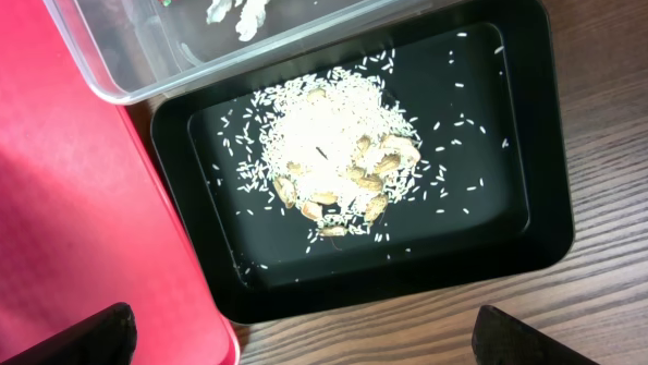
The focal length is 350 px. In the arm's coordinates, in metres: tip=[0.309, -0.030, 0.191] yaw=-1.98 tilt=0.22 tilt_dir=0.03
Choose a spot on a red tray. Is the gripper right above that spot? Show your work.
Red tray: at (73, 245)
Spot straight below the gripper: (328, 181)
Offset right in the picture ≈ -0.240 m
Offset up in the picture ≈ -0.070 m
Picture right, in the arm's axes = (cos(yaw), sin(yaw)) = (cos(-1.98), sin(-1.98)) = (-0.398, -0.917)
Picture up, in the arm's axes = (-sin(yaw), cos(yaw)) = (0.917, -0.398)
Move = offset right × picture right + offset up × picture up = -0.240 × (-0.398, -0.917) + (-0.070) × (0.917, -0.398) = (0.031, 0.248) m
Goal = tip + move = (0.309, -0.030) + (0.031, 0.248) = (0.340, 0.218) m
Distance to move = √(0.031² + 0.248²) = 0.250 m
Lined up (within 0.02 m)? 0.250 ≥ 0.02, so no
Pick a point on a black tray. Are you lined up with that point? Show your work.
Black tray: at (453, 247)
Spot straight below the gripper: (328, 181)
Offset right in the picture ≈ 0.103 m
Offset up in the picture ≈ -0.054 m
Picture right, in the arm's axes = (cos(yaw), sin(yaw)) = (cos(-1.98), sin(-1.98)) = (-0.398, -0.917)
Picture up, in the arm's axes = (-sin(yaw), cos(yaw)) = (0.917, -0.398)
Move = offset right × picture right + offset up × picture up = 0.103 × (-0.398, -0.917) + (-0.054) × (0.917, -0.398) = (-0.091, -0.073) m
Goal = tip + move = (0.309, -0.030) + (-0.091, -0.073) = (0.218, -0.103) m
Distance to move = √((-0.091)² + (-0.073)²) = 0.117 m
Lined up (within 0.02 m)? 0.117 ≥ 0.02, so no
